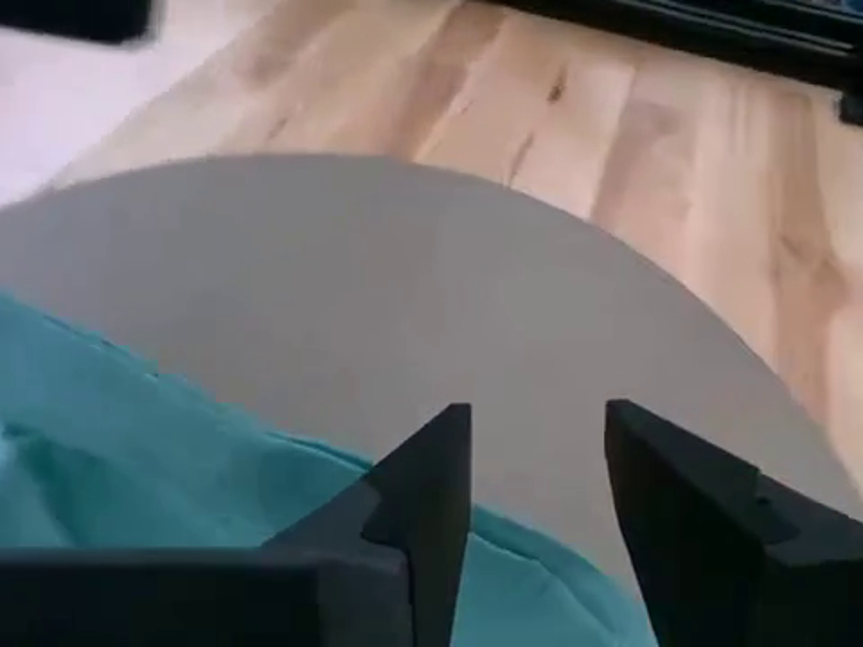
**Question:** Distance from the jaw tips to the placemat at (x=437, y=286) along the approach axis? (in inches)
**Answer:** Approx. 5.0 inches.

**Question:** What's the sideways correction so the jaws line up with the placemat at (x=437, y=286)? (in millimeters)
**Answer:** Maybe 27 millimeters left.

